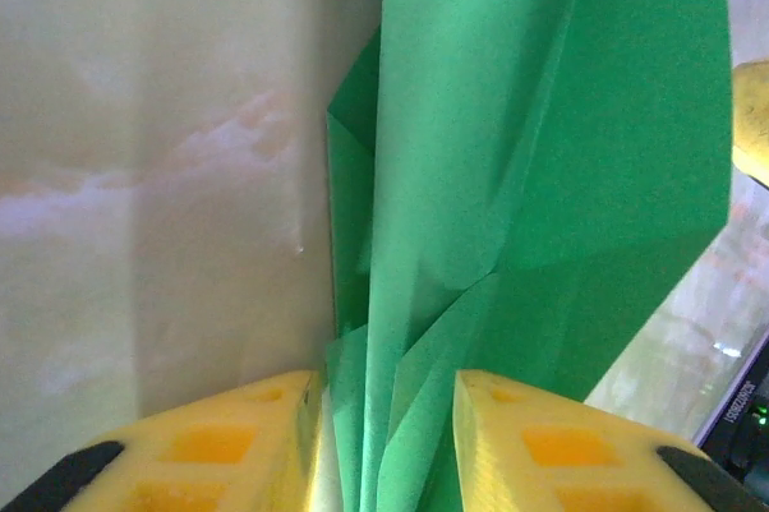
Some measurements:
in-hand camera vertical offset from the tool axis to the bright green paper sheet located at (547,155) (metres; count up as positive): 0.032
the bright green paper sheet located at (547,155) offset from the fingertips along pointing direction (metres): 0.025
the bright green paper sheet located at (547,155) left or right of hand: right
